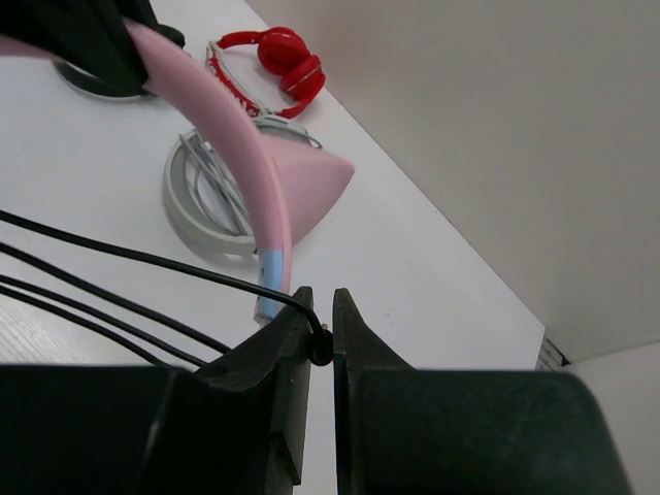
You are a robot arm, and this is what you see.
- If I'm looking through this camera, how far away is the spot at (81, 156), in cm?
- 48.7 centimetres
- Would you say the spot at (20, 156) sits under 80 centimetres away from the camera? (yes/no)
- yes
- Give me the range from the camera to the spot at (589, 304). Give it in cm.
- 75.1 centimetres
